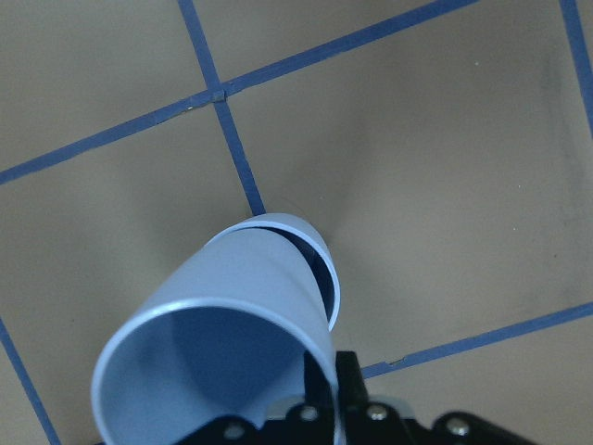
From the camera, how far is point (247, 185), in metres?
0.318m

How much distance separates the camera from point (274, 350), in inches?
8.3in

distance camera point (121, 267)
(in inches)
13.3in

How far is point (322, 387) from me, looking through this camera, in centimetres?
13.0cm

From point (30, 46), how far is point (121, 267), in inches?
6.9in

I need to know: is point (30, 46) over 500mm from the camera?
No

